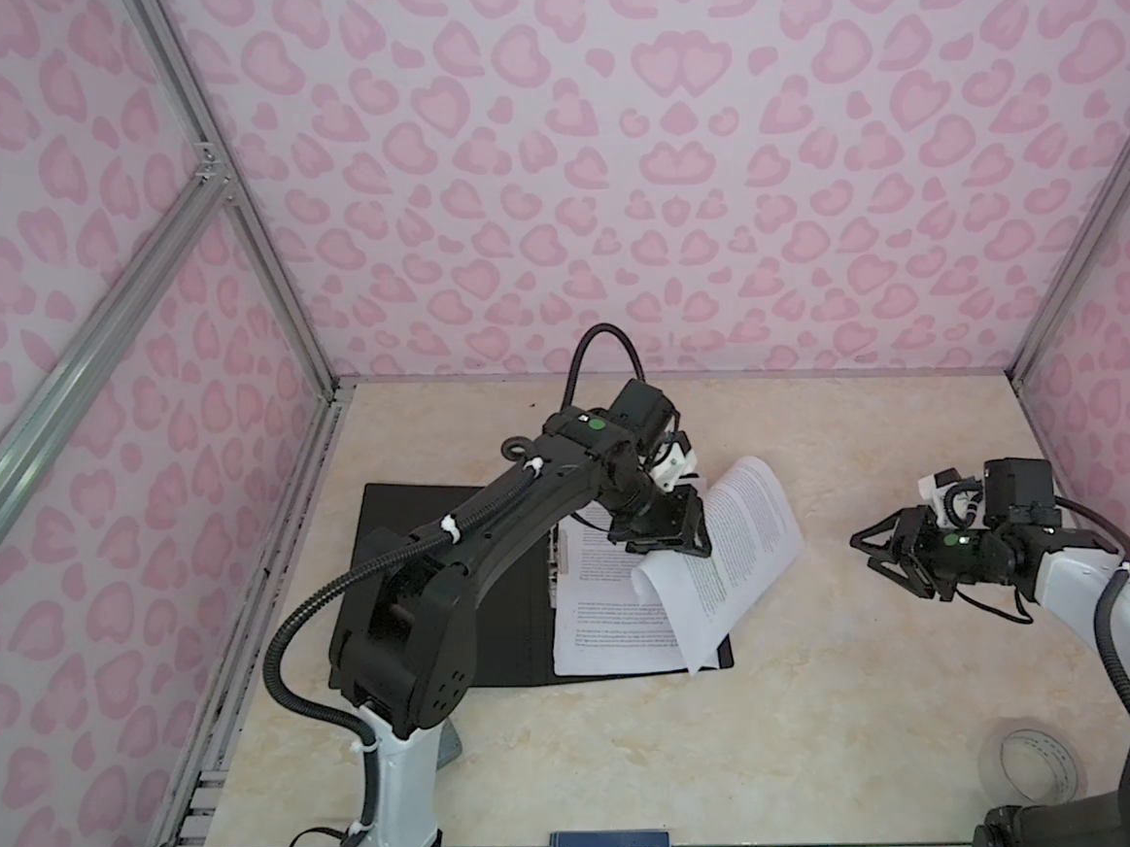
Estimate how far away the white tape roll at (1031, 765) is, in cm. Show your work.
Edges: (978, 765), (1084, 765)
Actual size ≈ 11.6 cm
Size in pixels = 1084 - 978 = 106 px
Focal length ≈ 730 px
Distance = focal length · actual size / size in pixels = 730 · 11.6 / 106 = 79.9 cm
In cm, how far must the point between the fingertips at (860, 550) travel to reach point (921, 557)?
10.6
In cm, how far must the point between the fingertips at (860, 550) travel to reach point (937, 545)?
11.3
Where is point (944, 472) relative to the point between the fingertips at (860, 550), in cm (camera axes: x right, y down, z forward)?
9.4, -9.5, -2.1
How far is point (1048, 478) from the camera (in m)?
0.72
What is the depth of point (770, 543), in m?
0.95
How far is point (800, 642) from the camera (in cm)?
93.1
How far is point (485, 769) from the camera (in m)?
0.84
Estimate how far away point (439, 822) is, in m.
0.80
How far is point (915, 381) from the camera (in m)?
1.24
